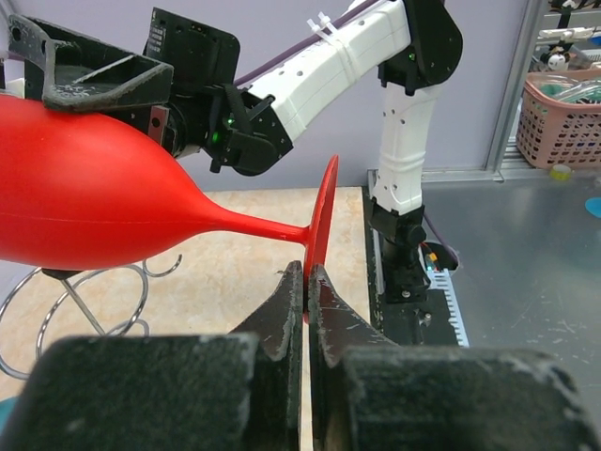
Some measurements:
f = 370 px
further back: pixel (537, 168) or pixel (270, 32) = pixel (537, 168)
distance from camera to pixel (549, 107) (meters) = 0.759
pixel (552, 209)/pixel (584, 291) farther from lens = pixel (552, 209)
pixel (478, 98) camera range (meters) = 0.780
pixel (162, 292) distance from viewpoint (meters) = 0.689
